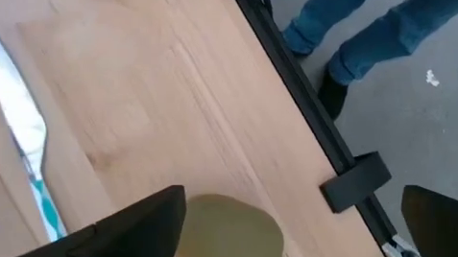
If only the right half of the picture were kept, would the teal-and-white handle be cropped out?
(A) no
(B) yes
B
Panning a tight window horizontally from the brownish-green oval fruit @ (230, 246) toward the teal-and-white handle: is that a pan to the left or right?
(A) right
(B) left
B
